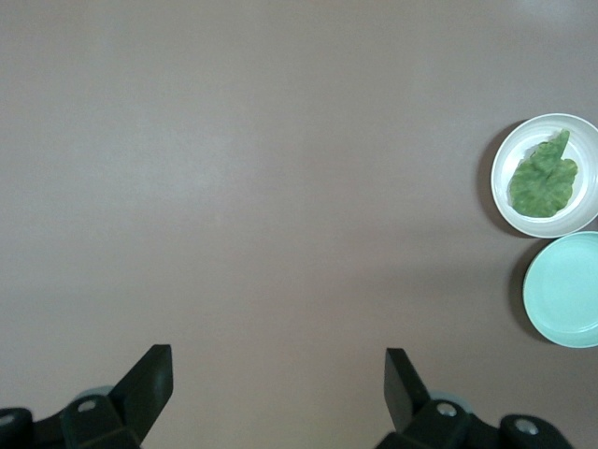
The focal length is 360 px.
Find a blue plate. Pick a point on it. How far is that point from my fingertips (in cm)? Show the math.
Where the fingertips would meet: pixel (279, 365), depth ≈ 16.4 cm
Blue plate: pixel (562, 278), depth ≈ 61.0 cm
Forward = object depth − fingertip depth = 61.0 − 16.4 = 44.6 cm
Right of the fingertips ≈ 45.3 cm
Down from the fingertips ≈ 2.2 cm
Distance = √(forward² + right² + down²) = √(44.6² + 45.3² + 2.2²) = 63.6 cm
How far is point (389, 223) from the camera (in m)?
0.61
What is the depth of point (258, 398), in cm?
64.3
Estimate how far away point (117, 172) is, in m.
0.60
